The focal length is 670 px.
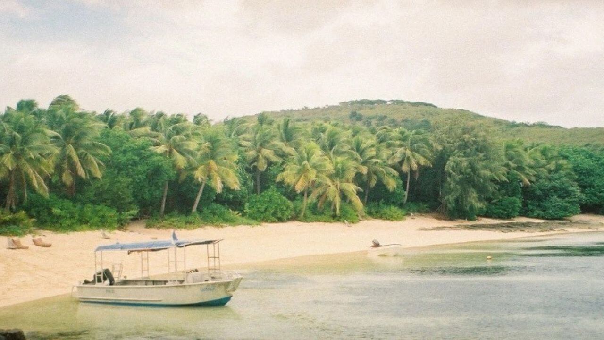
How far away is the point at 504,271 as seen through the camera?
40.8m

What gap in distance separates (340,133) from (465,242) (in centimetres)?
1887

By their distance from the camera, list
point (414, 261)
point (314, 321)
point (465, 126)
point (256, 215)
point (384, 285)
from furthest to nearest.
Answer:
point (465, 126)
point (256, 215)
point (414, 261)
point (384, 285)
point (314, 321)

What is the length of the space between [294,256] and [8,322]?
2626 centimetres

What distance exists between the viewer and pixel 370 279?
3744cm

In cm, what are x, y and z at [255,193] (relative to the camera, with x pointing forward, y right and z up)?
(7056, -492, -245)

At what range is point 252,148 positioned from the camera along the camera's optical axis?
68.6 m

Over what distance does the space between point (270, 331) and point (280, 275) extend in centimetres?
1471

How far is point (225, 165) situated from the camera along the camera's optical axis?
5750 cm

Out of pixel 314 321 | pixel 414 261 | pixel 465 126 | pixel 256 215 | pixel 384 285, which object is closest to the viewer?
pixel 314 321

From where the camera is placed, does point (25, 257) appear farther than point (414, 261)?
No

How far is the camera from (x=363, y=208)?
7269 centimetres

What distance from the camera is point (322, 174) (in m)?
65.1

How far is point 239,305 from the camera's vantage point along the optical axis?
29672mm

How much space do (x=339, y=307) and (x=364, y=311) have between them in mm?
1452

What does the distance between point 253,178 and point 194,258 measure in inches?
1085

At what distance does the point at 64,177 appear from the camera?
47938 millimetres

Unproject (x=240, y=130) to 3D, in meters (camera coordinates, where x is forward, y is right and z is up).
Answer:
(73.12, -6.64, 4.28)

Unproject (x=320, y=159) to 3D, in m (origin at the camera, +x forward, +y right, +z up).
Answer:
(64.31, 1.78, 1.01)

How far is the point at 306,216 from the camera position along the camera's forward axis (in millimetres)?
66250

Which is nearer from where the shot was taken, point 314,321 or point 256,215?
point 314,321

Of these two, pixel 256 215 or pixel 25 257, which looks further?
pixel 256 215

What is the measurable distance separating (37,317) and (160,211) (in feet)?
101
